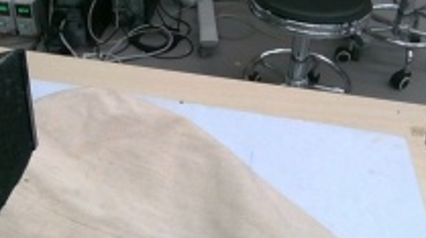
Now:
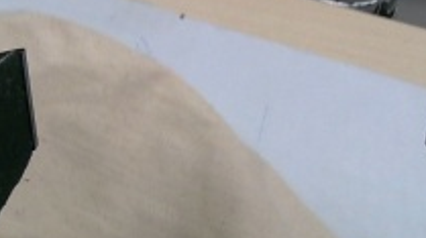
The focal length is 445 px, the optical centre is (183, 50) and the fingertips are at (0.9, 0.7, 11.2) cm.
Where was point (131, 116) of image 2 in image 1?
[164, 146]
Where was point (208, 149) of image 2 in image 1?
[216, 159]
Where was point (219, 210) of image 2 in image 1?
[229, 192]
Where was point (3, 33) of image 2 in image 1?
[80, 99]
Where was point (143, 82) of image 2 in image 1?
[169, 124]
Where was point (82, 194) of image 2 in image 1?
[140, 194]
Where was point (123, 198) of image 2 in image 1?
[166, 196]
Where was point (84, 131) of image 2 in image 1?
[136, 155]
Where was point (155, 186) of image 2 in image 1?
[185, 187]
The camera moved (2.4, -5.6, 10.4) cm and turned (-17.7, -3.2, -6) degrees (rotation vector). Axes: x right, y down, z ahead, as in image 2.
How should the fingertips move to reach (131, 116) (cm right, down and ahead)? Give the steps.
Same point in image 1: (164, 146)
Lens distortion: small
Corrected for the turn = (164, 146) rotated by (17.7, 3.2, 6) degrees = (187, 6)
Shift in y = 6 − 116 = -110 px
Pixels from centre = 6 − 50 = -44 px
Depth = (focal length × move down − pixels from centre × move ahead) ÷ shift = (445 × (-5.6) − (-44) × 10.4) ÷ (-110) = (-2492 − (-457.6)) ÷ (-110) = -2034.4 ÷ (-110) = 18.5 cm
Right of the camera = (x − centre x) × depth ÷ focal length = (131 − 183) × 18.5 ÷ 445 = -2.2 cm
Down from the camera = (y − centre y) × depth ÷ focal length = (116 − 50) × 18.5 ÷ 445 = 2.7 cm
From the fingertips = (right, down, depth) − fingertips = (-2.2, 2.7, 18.5) − (0.9, 0.7, 11.2) = (-3.1, 2.0, 7.3) cm
Between the fingers? no
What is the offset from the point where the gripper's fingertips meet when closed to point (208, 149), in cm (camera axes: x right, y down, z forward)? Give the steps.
Same point in image 1: (216, 159)
Lens distortion: small
Corrected for the turn = (216, 159) rotated by (17.7, 3.2, 6) degrees = (236, 24)
Shift in y = 24 − 149 = -125 px
Pixels from centre = 24 − 50 = -26 px
Depth = (focal length × move down − pixels from centre × move ahead) ÷ shift = (445 × (-5.6) − (-26) × 10.4) ÷ (-125) = (-2492 − (-270.4)) ÷ (-125) = -2221.6 ÷ (-125) = 17.8 cm
Right of the camera = (x − centre x) × depth ÷ focal length = (208 − 183) × 17.8 ÷ 445 = 1.0 cm
Down from the camera = (y − centre y) × depth ÷ focal length = (149 − 50) × 17.8 ÷ 445 = 4.0 cm
From the fingertips = (right, down, depth) − fingertips = (1.0, 4.0, 17.8) − (0.9, 0.7, 11.2) = (0.1, 3.3, 6.6) cm
Between the fingers? no
